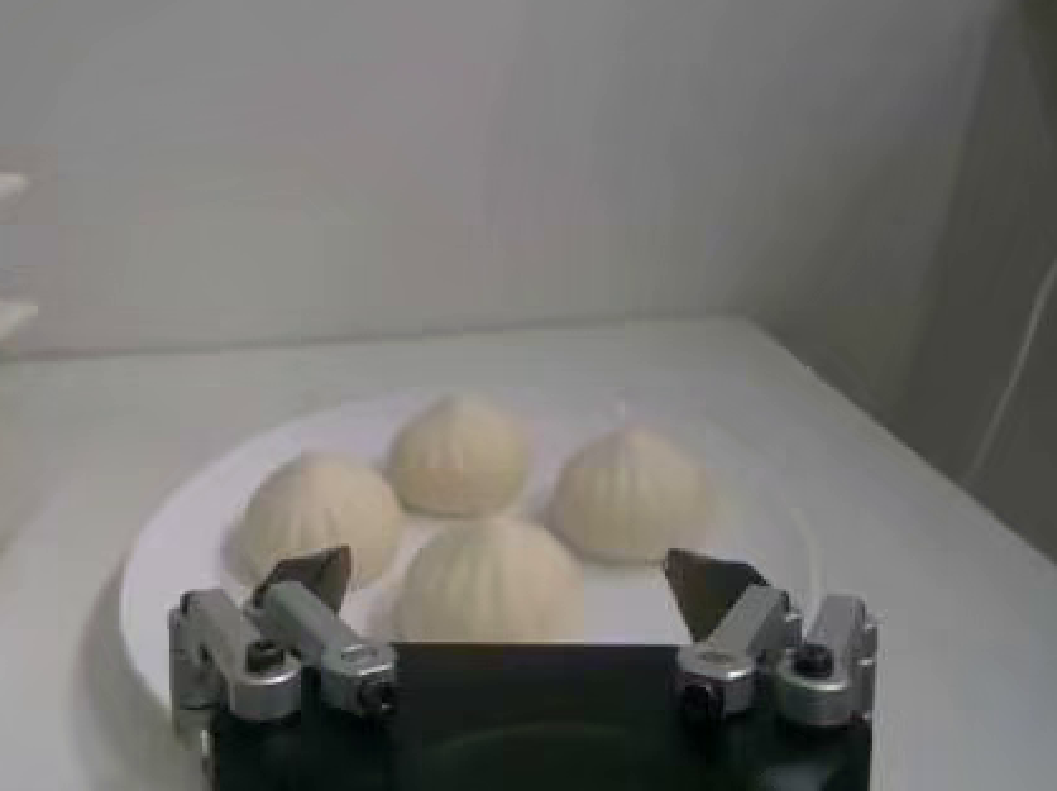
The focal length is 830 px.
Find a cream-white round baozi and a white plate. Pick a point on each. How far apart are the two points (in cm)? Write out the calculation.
Cream-white round baozi: pixel (324, 504), depth: about 39.0 cm
White plate: pixel (757, 531), depth: about 41.8 cm
Gap across the image: about 21.4 cm
Depth gap = 41.8 - 39.0 = 2.8 cm
Distance = sqrt(gap across the image^2 + depth gap^2) = sqrt(21.4^2 + 2.8^2) = 21.6 cm
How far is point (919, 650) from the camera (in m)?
0.38
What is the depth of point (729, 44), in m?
0.63
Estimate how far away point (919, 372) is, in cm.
77.4
